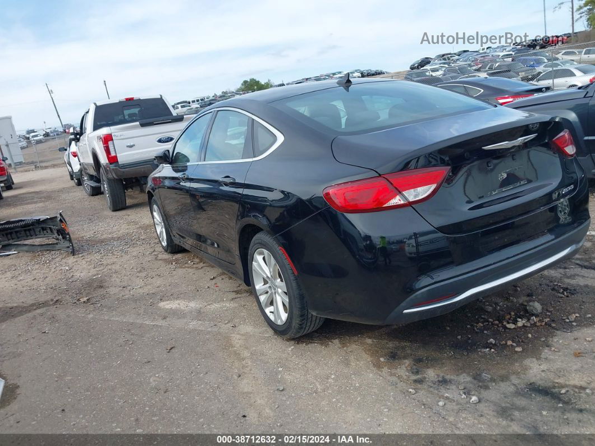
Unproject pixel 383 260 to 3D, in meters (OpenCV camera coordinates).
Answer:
(0.46, 0.20, 2.91)

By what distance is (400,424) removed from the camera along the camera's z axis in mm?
2756

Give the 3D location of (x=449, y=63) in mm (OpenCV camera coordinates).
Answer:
(13692, -14425, 49124)

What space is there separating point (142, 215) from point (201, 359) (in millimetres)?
6392

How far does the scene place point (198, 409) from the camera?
312cm

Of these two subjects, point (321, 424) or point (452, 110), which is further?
point (452, 110)

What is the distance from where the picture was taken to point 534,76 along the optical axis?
2403 centimetres

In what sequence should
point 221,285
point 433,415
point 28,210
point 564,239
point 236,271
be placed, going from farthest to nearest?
point 28,210 → point 221,285 → point 236,271 → point 564,239 → point 433,415

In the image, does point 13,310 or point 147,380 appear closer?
point 147,380

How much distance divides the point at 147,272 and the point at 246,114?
2.67m

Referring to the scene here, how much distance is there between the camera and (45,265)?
688 cm

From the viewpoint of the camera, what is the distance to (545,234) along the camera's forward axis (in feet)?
10.7

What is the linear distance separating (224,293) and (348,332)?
155 centimetres

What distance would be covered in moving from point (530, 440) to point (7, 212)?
13.0 metres

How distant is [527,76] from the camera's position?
24078mm

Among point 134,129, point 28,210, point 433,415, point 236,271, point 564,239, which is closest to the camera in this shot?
point 433,415

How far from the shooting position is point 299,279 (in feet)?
11.1

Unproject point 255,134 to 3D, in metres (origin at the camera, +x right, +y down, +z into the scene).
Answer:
(-0.30, -0.63, 3.90)

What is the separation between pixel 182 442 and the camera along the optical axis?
2832mm

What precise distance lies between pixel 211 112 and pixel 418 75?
2959cm

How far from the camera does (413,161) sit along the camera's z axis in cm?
290

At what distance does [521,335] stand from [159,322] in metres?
2.77

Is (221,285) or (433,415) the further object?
(221,285)
